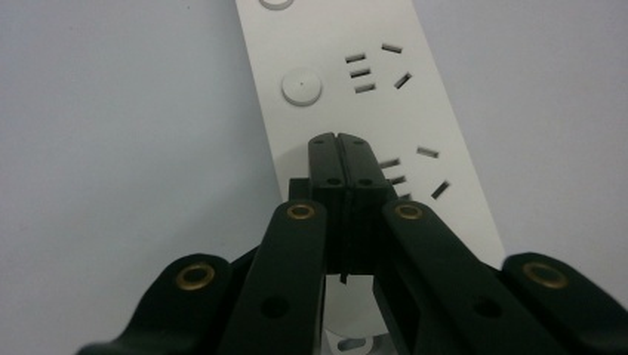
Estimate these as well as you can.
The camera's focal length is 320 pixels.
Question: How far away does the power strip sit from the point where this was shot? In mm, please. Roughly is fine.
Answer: ~123 millimeters

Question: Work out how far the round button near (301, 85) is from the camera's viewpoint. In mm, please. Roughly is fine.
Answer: ~121 millimeters

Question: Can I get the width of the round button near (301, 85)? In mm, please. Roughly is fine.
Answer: ~15 millimeters

